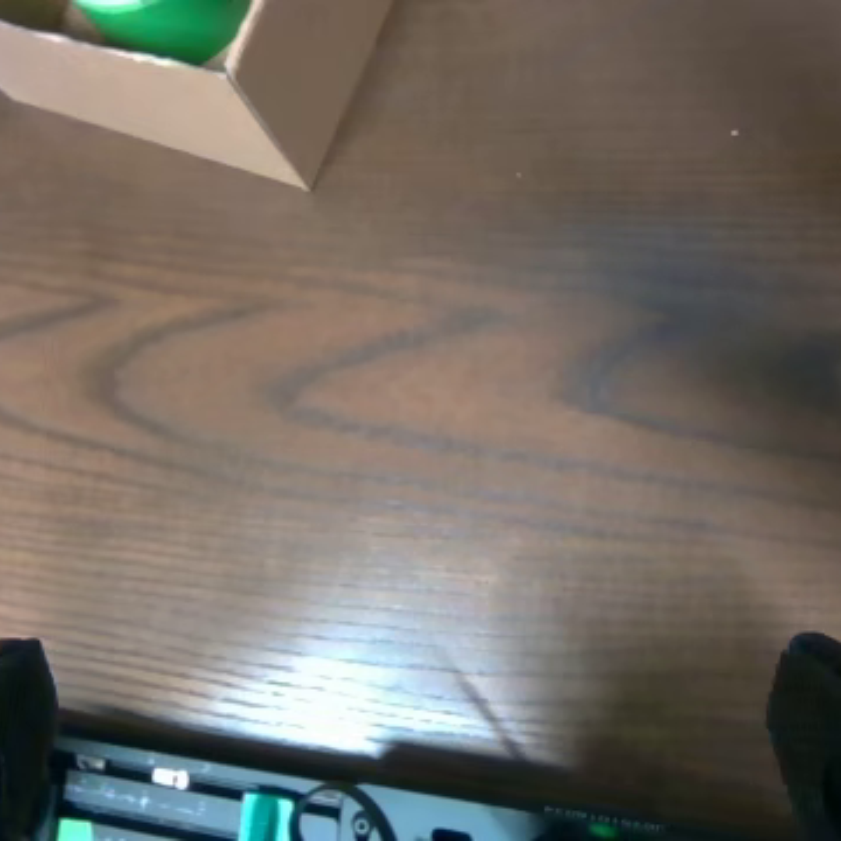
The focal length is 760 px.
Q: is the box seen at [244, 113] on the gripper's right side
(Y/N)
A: N
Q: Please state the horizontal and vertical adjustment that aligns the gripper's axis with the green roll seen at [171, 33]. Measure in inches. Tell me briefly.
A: Move the gripper 4.6in to the left and 3.5in up.
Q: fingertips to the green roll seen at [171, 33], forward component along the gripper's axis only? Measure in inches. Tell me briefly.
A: I'd say 13.3in.
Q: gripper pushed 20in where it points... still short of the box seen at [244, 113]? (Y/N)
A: N
